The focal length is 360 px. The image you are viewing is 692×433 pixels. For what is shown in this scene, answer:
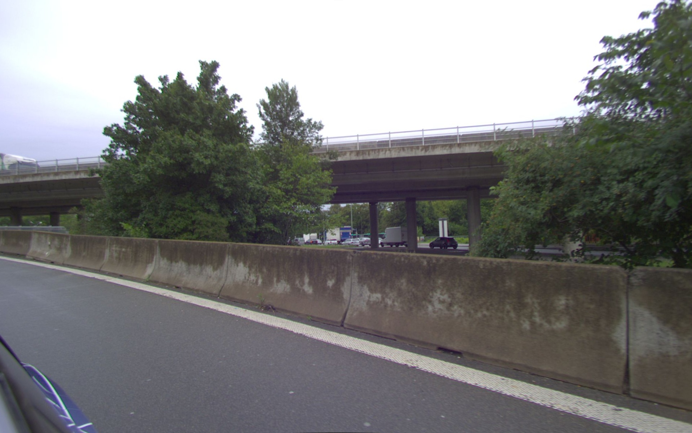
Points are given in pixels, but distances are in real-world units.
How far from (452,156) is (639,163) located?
19.8 metres

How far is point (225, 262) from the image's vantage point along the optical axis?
6818 mm

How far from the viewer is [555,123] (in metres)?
6.56

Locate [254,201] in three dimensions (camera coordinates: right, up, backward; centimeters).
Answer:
(-306, 47, -1275)

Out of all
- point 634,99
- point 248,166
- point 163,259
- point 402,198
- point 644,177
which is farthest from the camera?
point 402,198

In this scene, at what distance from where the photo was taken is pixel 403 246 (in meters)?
53.4

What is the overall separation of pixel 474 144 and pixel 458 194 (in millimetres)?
18648

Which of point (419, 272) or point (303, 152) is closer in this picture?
point (303, 152)

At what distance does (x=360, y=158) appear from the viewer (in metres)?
25.7

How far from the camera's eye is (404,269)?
23.9 meters

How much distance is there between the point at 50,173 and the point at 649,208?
1710 inches

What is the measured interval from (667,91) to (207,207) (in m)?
11.4

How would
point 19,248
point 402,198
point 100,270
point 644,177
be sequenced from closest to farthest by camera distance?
point 644,177 < point 100,270 < point 19,248 < point 402,198

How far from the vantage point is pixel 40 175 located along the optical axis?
34.4 metres

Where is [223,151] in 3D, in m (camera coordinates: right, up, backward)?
(-4.13, 2.17, -12.65)

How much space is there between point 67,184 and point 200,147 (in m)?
31.1

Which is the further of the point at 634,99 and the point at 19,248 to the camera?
the point at 19,248

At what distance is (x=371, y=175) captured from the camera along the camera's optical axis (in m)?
27.5

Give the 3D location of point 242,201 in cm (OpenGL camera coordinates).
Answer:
(-367, 49, -1341)

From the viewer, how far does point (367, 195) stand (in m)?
44.5

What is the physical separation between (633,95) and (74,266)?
14197 millimetres

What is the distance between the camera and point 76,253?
11808 mm

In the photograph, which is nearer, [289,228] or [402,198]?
[289,228]
